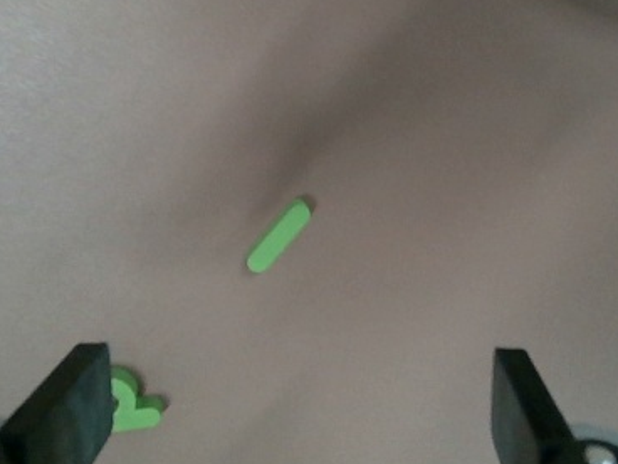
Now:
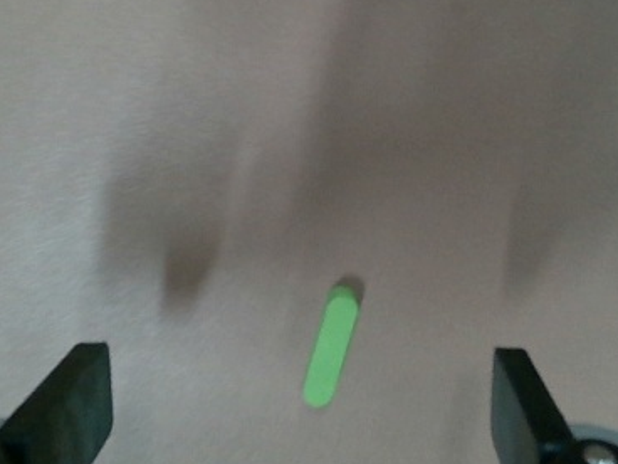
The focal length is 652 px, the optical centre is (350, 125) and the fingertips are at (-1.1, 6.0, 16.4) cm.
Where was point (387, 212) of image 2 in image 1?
[351, 164]
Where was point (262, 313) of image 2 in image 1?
[241, 195]
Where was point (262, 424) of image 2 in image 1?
[208, 269]
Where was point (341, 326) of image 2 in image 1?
[293, 224]
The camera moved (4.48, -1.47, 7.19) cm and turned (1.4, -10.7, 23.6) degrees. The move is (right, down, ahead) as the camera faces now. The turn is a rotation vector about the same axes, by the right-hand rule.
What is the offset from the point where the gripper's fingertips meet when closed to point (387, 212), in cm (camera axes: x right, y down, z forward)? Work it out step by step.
In image 1: (351, 164)
Lens distortion: small
Without the rotation = (351, 164) rotated by (-1.4, 10.7, -23.6) degrees = (490, 152)
Parallax in x = 490 - 387 = 103 px
Pixels from centre = 490 - 350 = 140 px
Depth = (focal length × move right - pixels from centre × move ahead) / parallax = (652 × 4.48 - 140 × 7.19) / 103 = (2920.96 - 1006.6) / 103 = 1914.36 / 103 = 18.6 cm
Right of the camera = (x - centre x) × depth / focal length = (387 - 350) × 18.6 / 652 = 1.1 cm
Down from the camera = (y - centre y) × depth / focal length = (212 - 125) × 18.6 / 652 = 2.5 cm
From the fingertips = (right, down, depth) - fingertips = (1.1, 2.5, 18.6) - (-1.1, 6.0, 16.4) = (2.2, -3.5, 2.2) cm
Between the fingers? no
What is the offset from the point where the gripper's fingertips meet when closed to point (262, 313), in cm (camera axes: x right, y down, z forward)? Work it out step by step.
In image 1: (241, 195)
Lens distortion: small
Without the rotation = (241, 195) rotated by (-1.4, 10.7, -23.6) degrees = (400, 223)
Parallax in x = 400 - 262 = 138 px
Pixels from centre = 400 - 350 = 50 px
Depth = (focal length × move right - pixels from centre × move ahead) / parallax = (652 × 4.48 - 50 × 7.19) / 138 = (2920.96 - 359.5) / 138 = 2561.46 / 138 = 18.6 cm
Right of the camera = (x - centre x) × depth / focal length = (262 - 350) × 18.6 / 652 = -2.5 cm
Down from the camera = (y - centre y) × depth / focal length = (313 - 125) × 18.6 / 652 = 5.4 cm
From the fingertips = (right, down, depth) - fingertips = (-2.5, 5.4, 18.6) - (-1.1, 6.0, 16.4) = (-1.4, -0.6, 2.2) cm
Between the fingers? no
